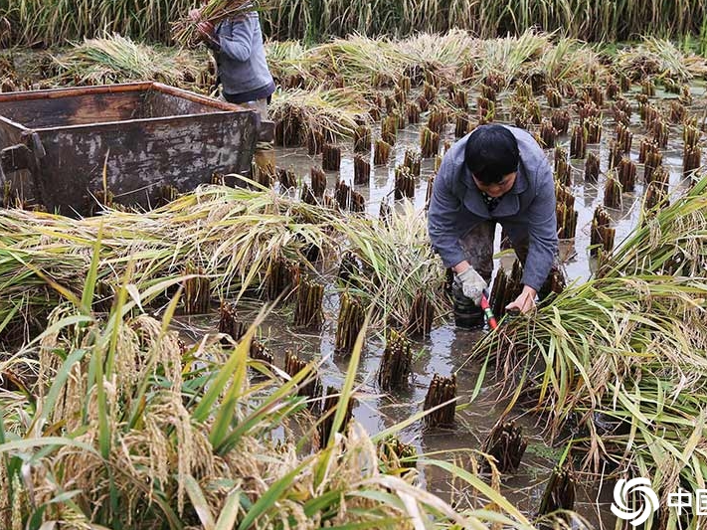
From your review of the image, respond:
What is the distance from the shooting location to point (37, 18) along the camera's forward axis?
9.60 metres

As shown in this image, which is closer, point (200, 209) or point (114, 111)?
point (200, 209)

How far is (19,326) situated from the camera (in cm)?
374

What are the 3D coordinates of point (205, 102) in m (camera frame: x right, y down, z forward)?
(-0.90, -0.99, 5.51)

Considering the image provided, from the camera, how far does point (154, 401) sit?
6.16 feet

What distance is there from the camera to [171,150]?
16.6 ft

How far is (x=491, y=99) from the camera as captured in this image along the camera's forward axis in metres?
7.89

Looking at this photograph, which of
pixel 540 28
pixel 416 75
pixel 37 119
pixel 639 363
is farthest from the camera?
pixel 540 28

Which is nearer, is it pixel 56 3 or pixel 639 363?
pixel 639 363

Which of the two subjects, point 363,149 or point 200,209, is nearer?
point 200,209

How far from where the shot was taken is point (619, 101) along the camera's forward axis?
7.79 metres

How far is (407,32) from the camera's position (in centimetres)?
1043

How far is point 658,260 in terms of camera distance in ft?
12.6

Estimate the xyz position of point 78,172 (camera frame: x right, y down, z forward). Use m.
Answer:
(-1.47, -0.49, 4.81)

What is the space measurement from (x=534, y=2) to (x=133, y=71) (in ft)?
15.7

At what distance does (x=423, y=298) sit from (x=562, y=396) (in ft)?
3.08

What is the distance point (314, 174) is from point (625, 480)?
310 cm

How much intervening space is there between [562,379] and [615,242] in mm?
2025

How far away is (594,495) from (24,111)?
13.7ft

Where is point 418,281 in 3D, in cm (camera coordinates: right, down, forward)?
(29, 8, 416)

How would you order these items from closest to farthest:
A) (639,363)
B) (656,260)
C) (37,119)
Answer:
(639,363)
(656,260)
(37,119)

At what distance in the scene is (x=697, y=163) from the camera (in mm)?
6199

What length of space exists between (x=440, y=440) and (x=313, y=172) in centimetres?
266
